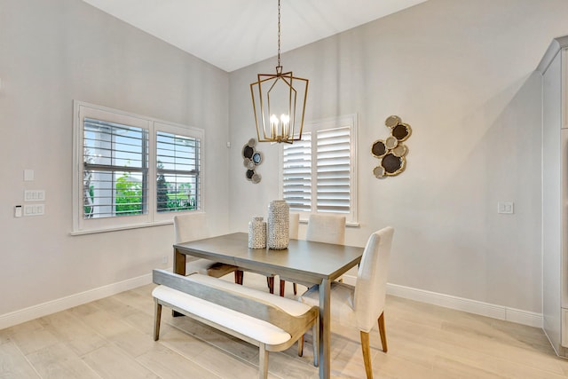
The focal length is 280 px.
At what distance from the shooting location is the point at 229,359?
2068 mm

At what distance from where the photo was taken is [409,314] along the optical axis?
9.17 feet

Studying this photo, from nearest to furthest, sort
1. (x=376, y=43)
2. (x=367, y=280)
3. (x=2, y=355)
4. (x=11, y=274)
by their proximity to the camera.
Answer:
(x=367, y=280) < (x=2, y=355) < (x=11, y=274) < (x=376, y=43)

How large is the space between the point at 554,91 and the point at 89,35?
4560 millimetres

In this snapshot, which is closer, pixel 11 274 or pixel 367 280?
pixel 367 280

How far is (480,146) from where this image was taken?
9.16 feet

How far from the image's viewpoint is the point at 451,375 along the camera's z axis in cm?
189

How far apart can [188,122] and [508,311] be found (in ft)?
14.8

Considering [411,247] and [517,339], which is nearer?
[517,339]

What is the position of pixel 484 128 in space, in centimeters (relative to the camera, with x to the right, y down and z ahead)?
(201, -62, 277)

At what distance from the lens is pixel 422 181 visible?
10.2 feet

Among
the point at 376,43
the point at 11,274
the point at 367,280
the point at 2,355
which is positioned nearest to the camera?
the point at 367,280

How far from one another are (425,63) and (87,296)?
4586 mm

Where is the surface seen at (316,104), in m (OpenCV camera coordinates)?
(0.45, -1.19, 3.85)

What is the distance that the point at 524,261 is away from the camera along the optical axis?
2.61 m

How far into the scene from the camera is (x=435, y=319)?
8.84 ft

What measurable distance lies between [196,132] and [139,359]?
314 centimetres

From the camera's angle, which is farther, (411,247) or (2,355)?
(411,247)

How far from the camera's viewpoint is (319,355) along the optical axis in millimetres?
1788

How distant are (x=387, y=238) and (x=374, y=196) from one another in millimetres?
1555

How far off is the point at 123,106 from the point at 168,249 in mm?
1993

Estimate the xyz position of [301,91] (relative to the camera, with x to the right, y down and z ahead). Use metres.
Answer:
(0.25, -1.42, 4.00)

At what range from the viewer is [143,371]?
76.2 inches
